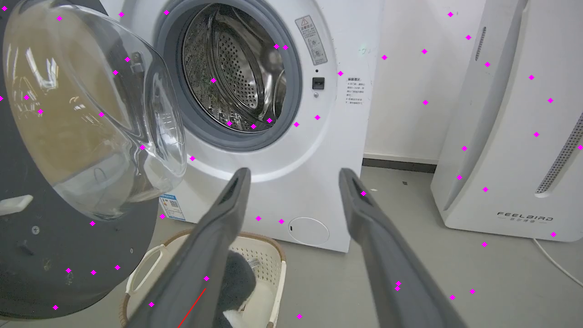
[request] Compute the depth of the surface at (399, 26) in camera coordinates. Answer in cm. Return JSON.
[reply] {"value_cm": 73.6}
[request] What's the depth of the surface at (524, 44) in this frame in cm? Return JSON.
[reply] {"value_cm": 41.0}
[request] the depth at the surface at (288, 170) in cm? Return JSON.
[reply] {"value_cm": 52.6}
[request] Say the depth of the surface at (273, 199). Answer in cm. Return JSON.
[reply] {"value_cm": 57.9}
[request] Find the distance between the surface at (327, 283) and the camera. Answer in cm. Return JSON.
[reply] {"value_cm": 58.0}
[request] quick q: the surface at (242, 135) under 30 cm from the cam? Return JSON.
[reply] {"value": false}
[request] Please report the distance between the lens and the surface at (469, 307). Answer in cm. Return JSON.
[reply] {"value_cm": 50.8}
